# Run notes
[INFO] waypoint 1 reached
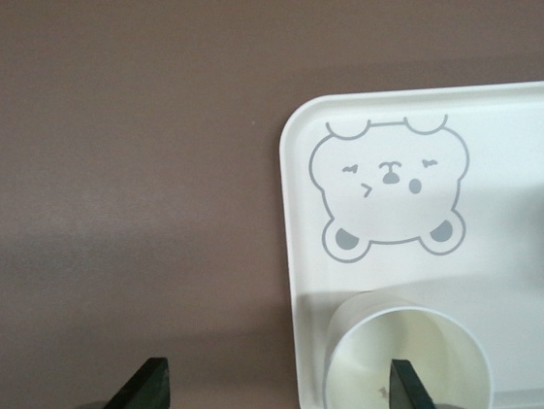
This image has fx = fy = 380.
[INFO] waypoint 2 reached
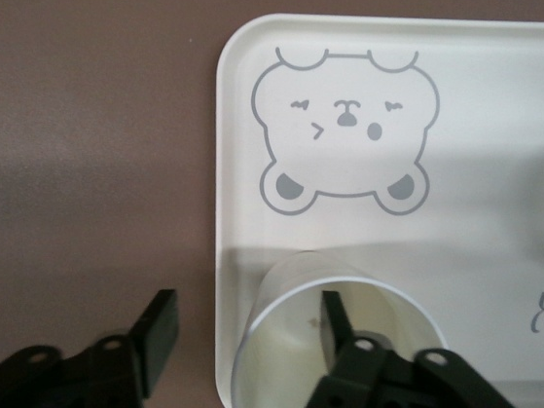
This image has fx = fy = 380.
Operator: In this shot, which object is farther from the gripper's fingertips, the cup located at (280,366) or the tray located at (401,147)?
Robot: tray
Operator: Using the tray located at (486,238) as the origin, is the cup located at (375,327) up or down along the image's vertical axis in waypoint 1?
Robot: down
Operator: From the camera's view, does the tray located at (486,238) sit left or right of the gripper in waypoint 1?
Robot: right
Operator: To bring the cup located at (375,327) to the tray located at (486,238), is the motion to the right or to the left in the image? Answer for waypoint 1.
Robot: right
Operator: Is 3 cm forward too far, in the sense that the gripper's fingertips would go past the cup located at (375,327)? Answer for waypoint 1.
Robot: no
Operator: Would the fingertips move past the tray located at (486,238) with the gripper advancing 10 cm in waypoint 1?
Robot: yes
